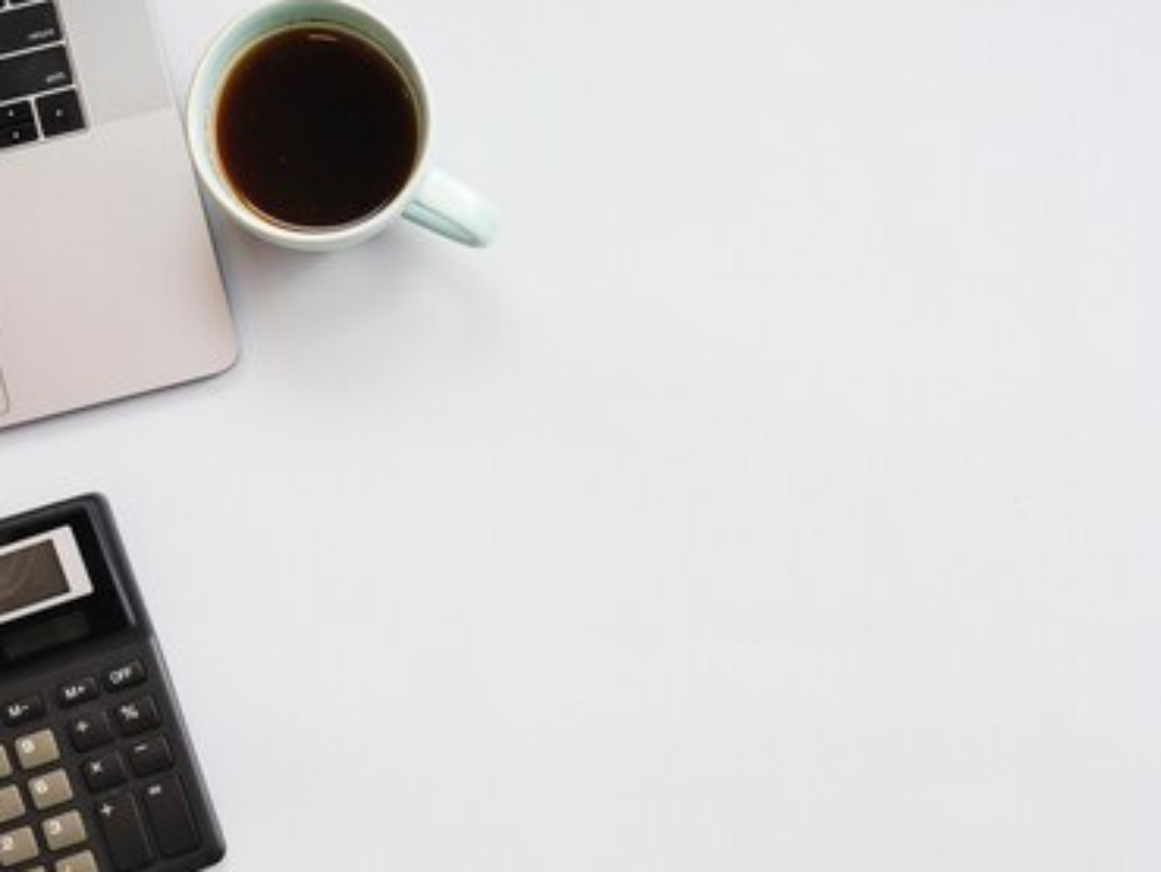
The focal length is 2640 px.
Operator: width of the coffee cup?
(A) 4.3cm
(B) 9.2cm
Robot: (B) 9.2cm
